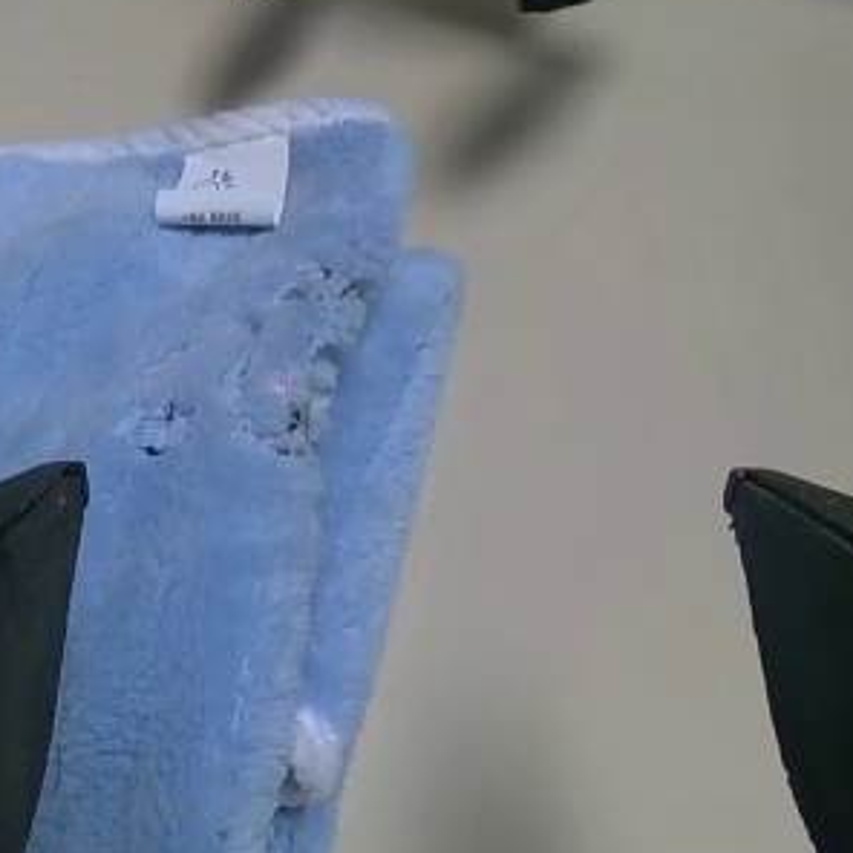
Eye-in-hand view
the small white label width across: 2.6 cm.
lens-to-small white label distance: 26.3 cm.
